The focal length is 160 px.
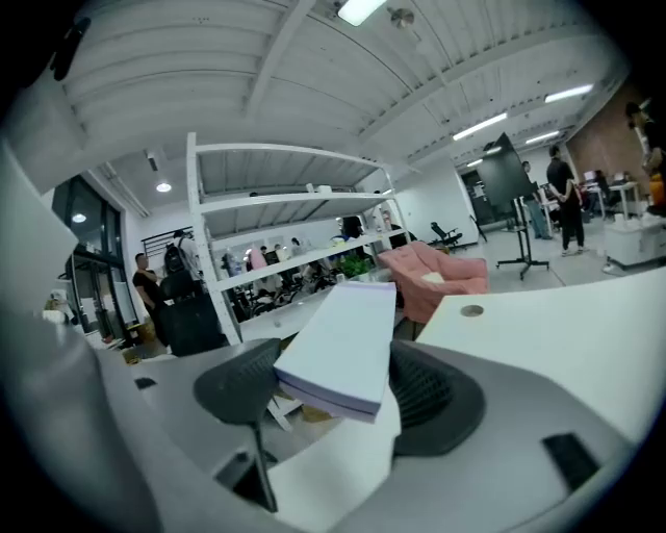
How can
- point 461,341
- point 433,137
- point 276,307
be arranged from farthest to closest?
1. point 433,137
2. point 276,307
3. point 461,341

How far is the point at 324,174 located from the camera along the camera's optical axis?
160.0cm

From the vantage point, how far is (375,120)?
6.599 feet

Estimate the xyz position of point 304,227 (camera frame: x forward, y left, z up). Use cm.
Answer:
(544.2, 106.3, 129.2)

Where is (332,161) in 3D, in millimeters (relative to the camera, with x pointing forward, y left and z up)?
(1397, 17, 1015)

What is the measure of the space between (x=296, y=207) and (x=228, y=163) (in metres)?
0.631

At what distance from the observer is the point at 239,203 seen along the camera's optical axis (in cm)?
77.6

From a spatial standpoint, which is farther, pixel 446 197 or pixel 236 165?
pixel 446 197

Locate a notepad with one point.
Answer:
[343, 344]

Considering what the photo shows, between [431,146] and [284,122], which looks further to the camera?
[431,146]

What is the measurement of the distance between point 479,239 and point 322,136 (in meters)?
5.041

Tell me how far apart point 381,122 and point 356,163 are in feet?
4.463

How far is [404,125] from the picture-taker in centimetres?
220.5

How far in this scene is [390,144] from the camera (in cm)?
281.4

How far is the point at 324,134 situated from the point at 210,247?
2.271m

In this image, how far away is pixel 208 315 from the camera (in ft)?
2.944

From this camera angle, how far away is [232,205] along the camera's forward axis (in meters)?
0.752

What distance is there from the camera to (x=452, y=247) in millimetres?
4050
